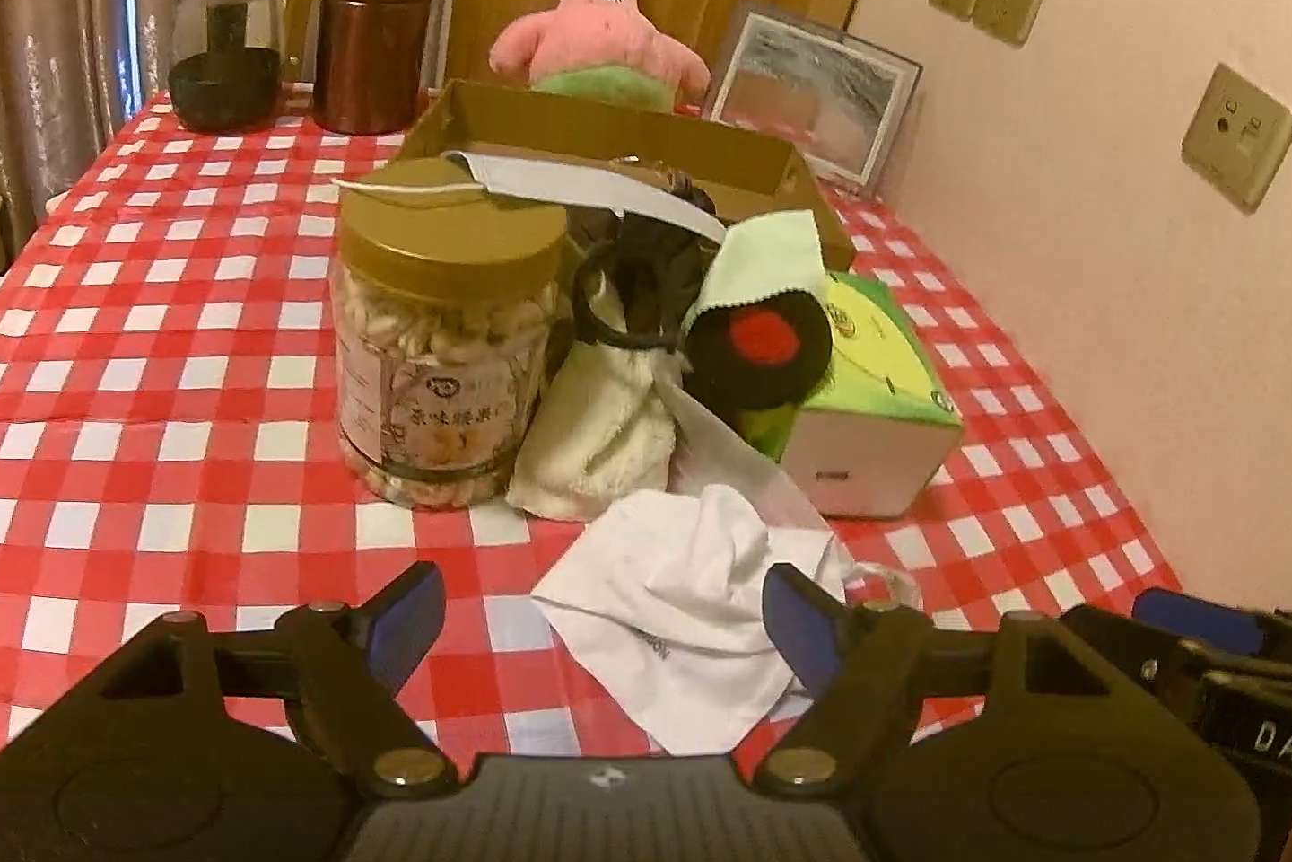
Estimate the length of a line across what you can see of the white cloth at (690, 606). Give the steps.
Real size ~ 9.4 cm
Edges: (608, 690), (769, 528)
Size in pixels = sqrt((769 - 608)**2 + (690 - 528)**2) = 228 px
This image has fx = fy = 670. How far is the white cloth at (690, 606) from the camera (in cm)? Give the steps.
Distance from the camera = focal length * real size / size in pixels = 670 * 9.4 / 228 = 27.6 cm
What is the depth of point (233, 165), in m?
0.507
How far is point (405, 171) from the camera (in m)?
0.271
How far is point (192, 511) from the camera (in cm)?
27.4
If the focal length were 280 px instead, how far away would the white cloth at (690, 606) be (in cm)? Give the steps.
Distance from the camera = focal length * real size / size in pixels = 280 * 9.4 / 228 = 11.5 cm
